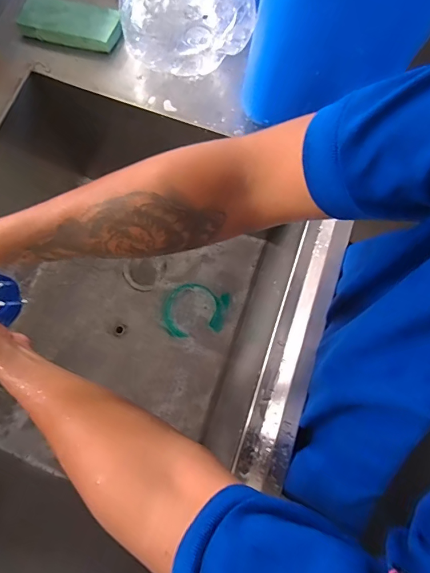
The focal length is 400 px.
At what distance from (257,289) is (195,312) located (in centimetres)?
14.4

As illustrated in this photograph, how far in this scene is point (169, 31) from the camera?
17.97 inches

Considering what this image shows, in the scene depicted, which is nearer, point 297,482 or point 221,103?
point 297,482

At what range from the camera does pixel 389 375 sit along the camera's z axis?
29.4 centimetres

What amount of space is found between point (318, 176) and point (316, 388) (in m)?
0.26

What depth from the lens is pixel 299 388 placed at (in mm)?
502

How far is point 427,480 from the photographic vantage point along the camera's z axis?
245mm

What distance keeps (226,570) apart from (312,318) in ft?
1.07

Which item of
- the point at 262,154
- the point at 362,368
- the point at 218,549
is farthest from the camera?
the point at 362,368

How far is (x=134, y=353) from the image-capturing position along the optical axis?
866mm

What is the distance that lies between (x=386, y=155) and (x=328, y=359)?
0.24 metres

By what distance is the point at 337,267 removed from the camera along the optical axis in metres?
0.51

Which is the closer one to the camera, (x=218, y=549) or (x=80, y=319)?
(x=218, y=549)

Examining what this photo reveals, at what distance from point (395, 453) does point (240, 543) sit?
0.11 m

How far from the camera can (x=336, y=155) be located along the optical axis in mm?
238

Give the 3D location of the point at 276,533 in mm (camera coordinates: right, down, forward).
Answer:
(30, 128, 239)

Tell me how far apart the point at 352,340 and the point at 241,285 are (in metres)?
0.56

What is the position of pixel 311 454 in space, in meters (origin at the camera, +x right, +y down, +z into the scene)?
(0.093, 0.163, 0.448)

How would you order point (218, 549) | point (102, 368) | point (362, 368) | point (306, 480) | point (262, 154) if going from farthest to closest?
point (102, 368) > point (306, 480) > point (362, 368) > point (262, 154) > point (218, 549)

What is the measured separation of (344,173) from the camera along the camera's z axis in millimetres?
240

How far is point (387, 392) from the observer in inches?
11.62

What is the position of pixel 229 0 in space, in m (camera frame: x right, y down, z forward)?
(0.017, -0.342, 0.440)

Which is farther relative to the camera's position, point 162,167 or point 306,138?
point 162,167
